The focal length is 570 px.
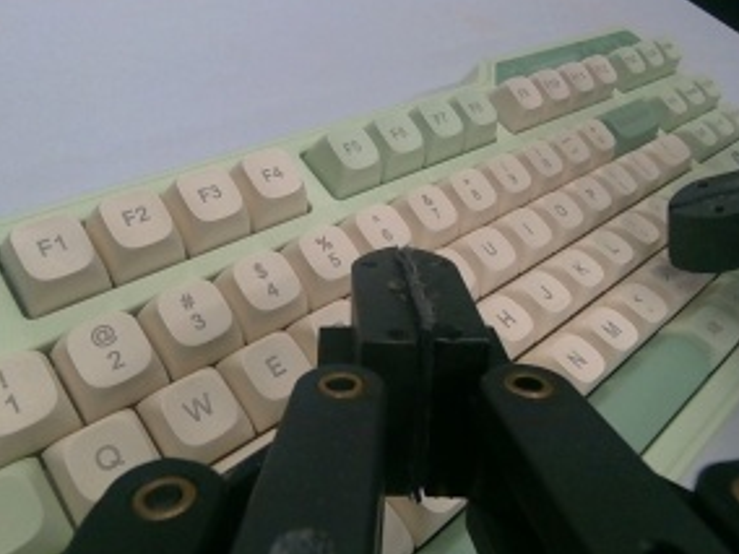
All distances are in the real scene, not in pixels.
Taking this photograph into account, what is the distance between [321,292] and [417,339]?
0.209 feet

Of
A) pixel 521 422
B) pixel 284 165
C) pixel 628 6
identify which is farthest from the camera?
pixel 628 6

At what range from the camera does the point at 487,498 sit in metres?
0.073

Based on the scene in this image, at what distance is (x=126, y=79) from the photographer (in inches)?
8.47

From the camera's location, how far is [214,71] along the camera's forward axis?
23.4cm

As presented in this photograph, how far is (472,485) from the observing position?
3.09 inches

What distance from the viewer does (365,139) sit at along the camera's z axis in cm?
16.9

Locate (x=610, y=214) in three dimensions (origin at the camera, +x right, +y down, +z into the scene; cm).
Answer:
(8.4, -2.2, 20.3)

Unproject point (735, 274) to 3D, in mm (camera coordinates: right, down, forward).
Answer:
(126, -1, 200)

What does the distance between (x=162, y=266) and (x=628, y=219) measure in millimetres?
154

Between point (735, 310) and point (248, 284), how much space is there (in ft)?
0.511

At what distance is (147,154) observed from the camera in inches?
7.64

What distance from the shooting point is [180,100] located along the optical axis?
217 millimetres

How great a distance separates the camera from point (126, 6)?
24.4 centimetres

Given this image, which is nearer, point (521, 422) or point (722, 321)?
point (521, 422)

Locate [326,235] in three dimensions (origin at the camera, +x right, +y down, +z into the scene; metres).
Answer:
(-0.011, -0.011, 0.144)

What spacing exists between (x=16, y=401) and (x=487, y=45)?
0.295 meters

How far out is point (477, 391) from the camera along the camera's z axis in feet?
0.252

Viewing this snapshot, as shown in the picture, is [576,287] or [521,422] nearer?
[521,422]

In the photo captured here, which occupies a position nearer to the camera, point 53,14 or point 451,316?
point 451,316

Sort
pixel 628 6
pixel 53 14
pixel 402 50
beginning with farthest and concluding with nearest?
pixel 628 6 > pixel 402 50 > pixel 53 14

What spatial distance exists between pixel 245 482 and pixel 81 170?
0.500 ft
